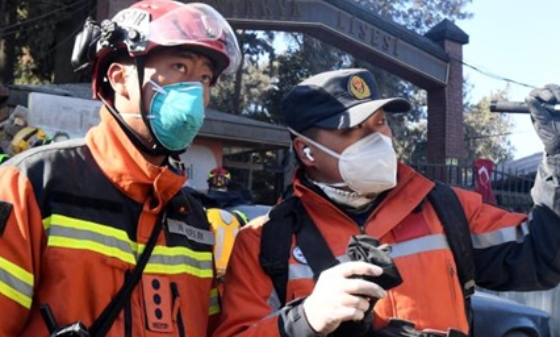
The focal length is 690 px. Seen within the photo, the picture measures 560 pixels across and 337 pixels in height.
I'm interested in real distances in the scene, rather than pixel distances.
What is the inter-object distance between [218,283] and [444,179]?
42.9 feet

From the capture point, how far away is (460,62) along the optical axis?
1670 cm

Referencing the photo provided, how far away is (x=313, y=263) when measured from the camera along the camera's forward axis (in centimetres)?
198

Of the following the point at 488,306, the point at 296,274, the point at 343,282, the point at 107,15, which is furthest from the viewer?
the point at 107,15

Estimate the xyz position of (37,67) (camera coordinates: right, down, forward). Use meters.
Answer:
(-5.99, -2.47, 17.05)

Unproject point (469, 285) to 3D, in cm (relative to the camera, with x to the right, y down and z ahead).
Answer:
(60, 37, 217)

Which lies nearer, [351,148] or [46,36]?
[351,148]

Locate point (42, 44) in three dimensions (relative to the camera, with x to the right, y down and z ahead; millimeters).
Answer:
(-5412, -2815, 15785)

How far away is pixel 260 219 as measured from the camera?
2.18 m

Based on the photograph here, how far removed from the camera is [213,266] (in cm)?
205

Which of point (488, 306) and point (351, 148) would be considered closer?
point (351, 148)

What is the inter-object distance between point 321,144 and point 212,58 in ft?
1.48

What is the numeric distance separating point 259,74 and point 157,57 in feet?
93.2

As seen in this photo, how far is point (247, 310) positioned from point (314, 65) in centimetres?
2289

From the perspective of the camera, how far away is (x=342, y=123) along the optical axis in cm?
217

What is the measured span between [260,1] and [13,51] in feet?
24.1

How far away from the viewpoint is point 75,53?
206cm

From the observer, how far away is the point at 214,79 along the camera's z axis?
212 centimetres

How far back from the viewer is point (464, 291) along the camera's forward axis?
2.15 metres

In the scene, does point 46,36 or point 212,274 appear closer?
point 212,274

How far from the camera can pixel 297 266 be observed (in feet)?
6.53

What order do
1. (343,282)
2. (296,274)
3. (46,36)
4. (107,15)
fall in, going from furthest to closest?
1. (46,36)
2. (107,15)
3. (296,274)
4. (343,282)

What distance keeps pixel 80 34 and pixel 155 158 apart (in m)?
0.45
